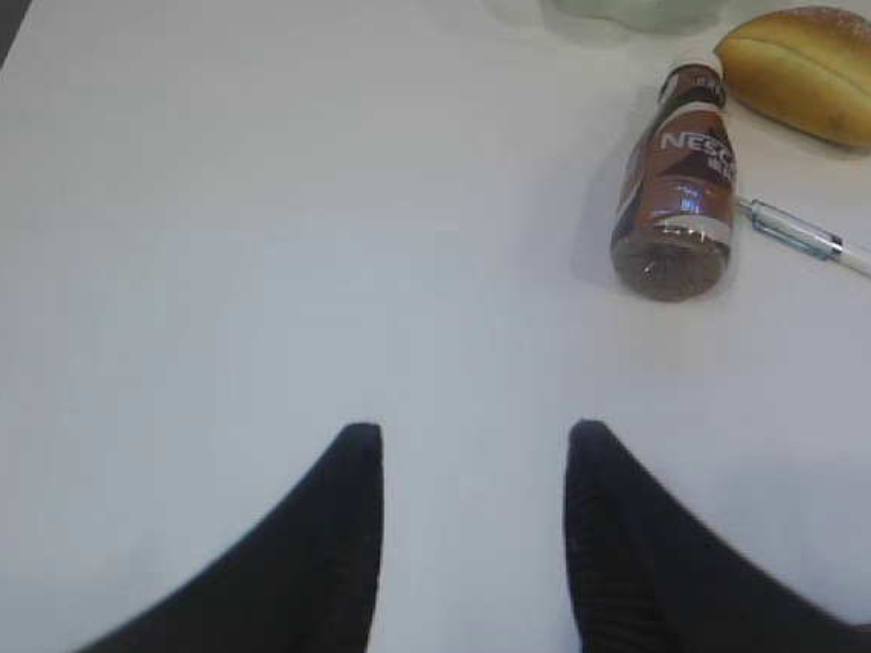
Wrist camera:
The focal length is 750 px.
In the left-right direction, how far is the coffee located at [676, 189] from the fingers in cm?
10.2 to the right
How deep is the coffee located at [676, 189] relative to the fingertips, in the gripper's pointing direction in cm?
26.0
